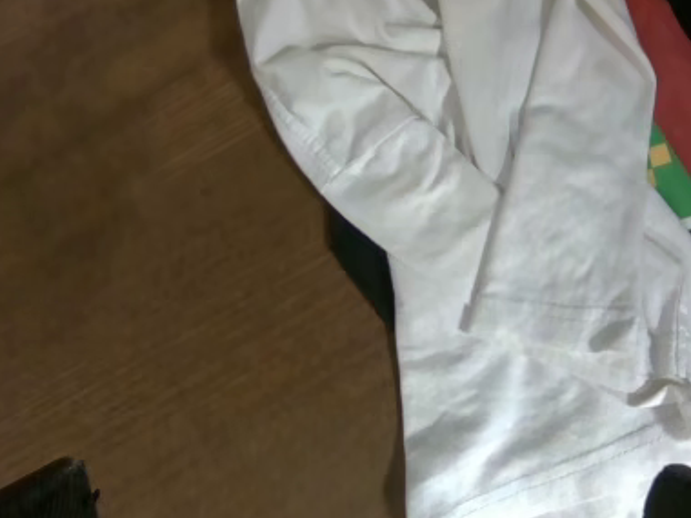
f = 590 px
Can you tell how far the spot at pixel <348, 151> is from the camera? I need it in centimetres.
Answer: 28.5 cm
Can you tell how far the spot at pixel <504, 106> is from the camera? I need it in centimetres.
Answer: 26.7 cm
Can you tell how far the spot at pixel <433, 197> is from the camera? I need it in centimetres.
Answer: 27.4 cm
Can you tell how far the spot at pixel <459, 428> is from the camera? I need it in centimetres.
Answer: 26.7 cm
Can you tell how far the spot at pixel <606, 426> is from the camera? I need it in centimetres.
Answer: 24.9 cm
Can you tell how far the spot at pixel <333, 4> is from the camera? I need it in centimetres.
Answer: 27.5 cm
